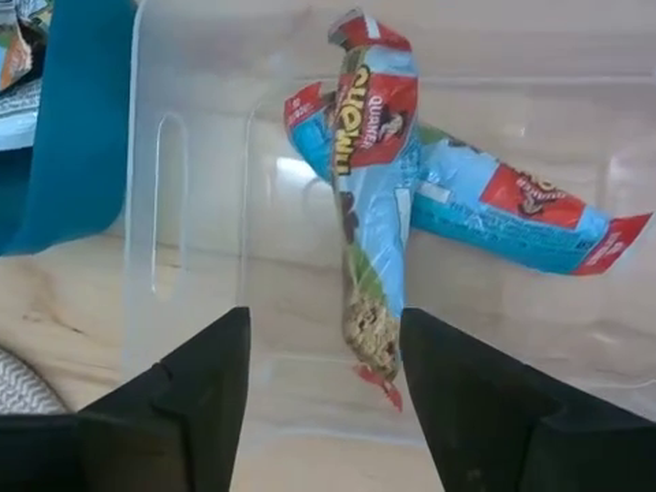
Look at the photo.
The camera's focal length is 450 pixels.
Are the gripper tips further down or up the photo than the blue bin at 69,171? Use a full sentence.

The gripper tips are further down in the photo.

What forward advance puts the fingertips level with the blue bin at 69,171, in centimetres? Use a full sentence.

Along where the gripper points, the separation between its tips and the blue bin at 69,171 is 6.3cm.

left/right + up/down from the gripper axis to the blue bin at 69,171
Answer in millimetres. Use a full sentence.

To center the blue bin at 69,171 on the tool axis, the gripper moves 88mm left and 26mm up.

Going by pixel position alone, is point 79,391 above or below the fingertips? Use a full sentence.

Point 79,391 appears below the fingertips in the image.

